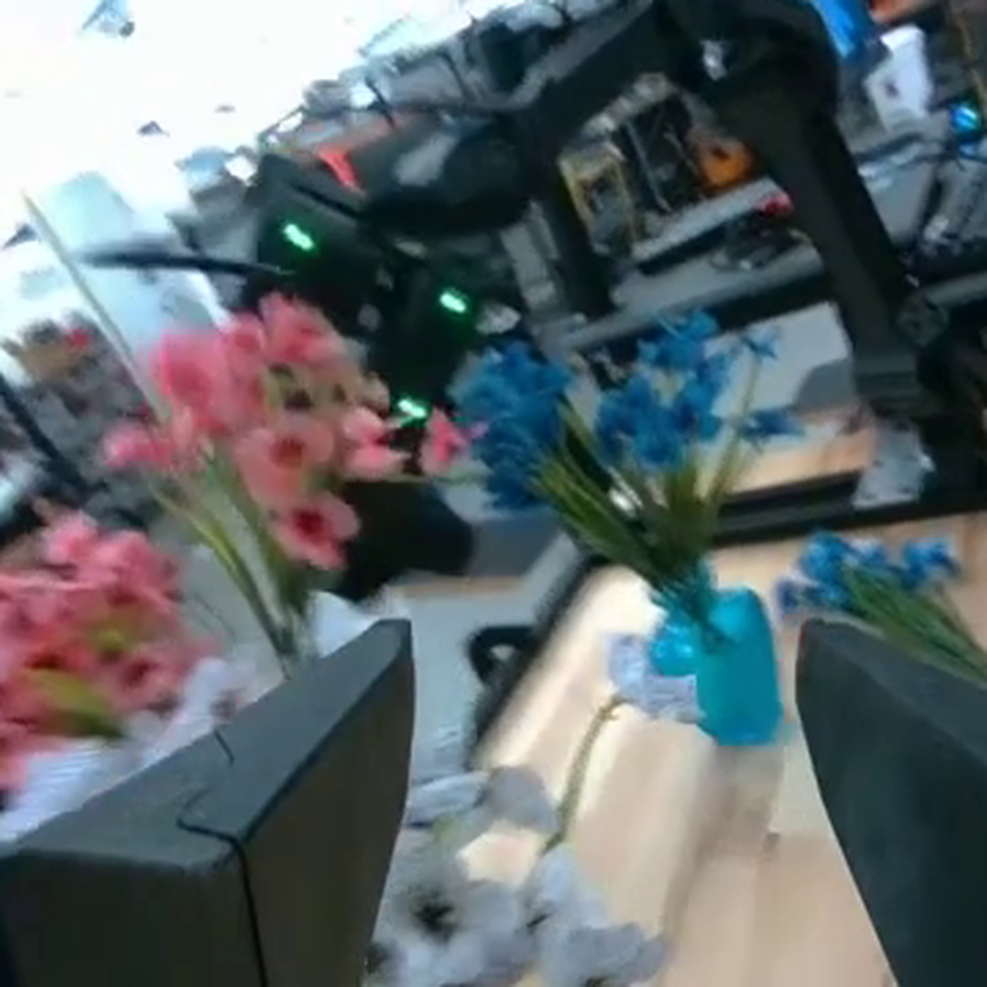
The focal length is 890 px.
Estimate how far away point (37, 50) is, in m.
4.673
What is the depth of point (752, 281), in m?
1.045
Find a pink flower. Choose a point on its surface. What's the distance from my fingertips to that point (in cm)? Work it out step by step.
Where the fingertips would meet: at (611, 657), depth: about 11.0 cm
Pink flower: at (316, 525), depth: about 40.7 cm
Forward = object depth - fingertip depth = 40.7 - 11.0 = 29.7 cm
Right of the fingertips: about -10.7 cm
Down from the fingertips: about -0.8 cm
Straight-line distance = sqrt(forward^2 + right^2 + down^2) = sqrt(29.7^2 + (-10.7)^2 + (-0.8)^2) = 31.6 cm
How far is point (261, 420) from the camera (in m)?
0.406
